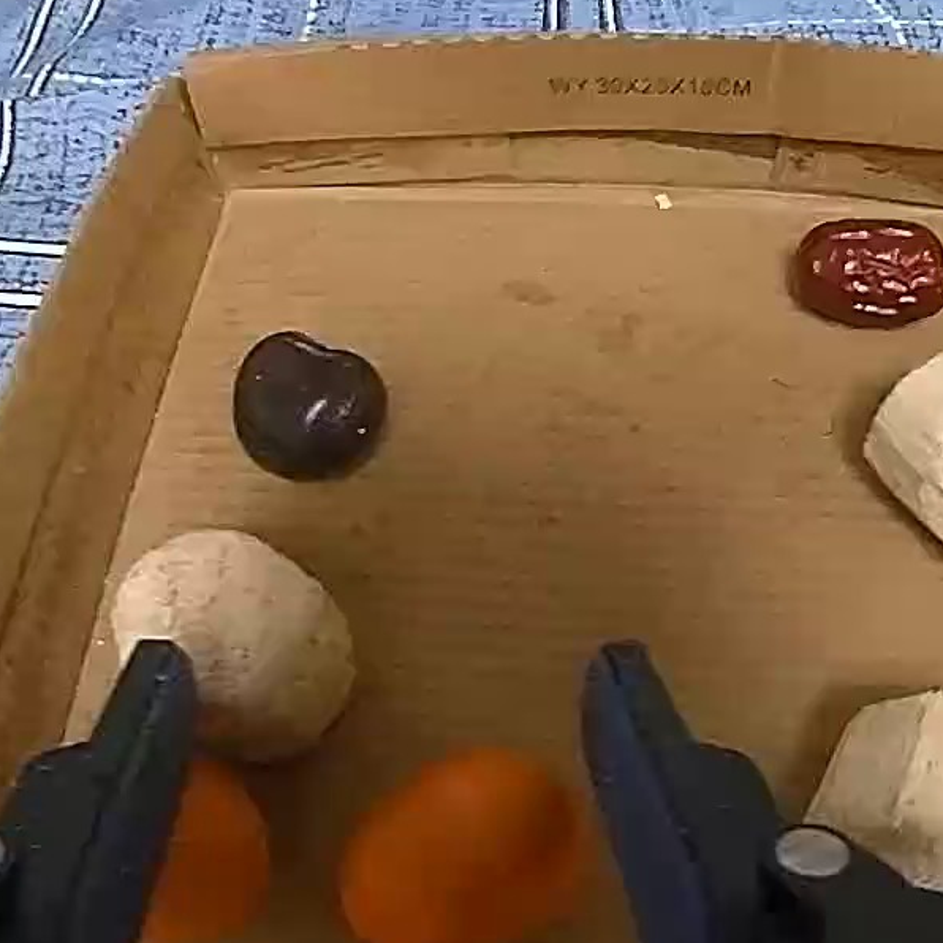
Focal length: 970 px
[request] If you stood opposite the camera facing the lens, which side is the round beige chunk on, left or right?
[reply] right
[request] Which way should the dark plum slide to reach the farther side edge of the photo, right or left?
[reply] right
[request] If the round beige chunk were pushed directly away from the orange at (461, 864), would it move to the right or left in the image?
[reply] left
[request] Say someone nudges the dark plum straight toward the middle of the picture. Would it slide left or right?
[reply] right
[request] If the rule is 'grab the orange at (461, 864) unless it is farther from the camera than the dark plum', should the orange at (461, 864) be grabbed?
[reply] yes
[request] In a camera frame with z pointing forward, is the z-offset from the orange at (461, 864) to the dark plum negative or positive?
[reply] positive
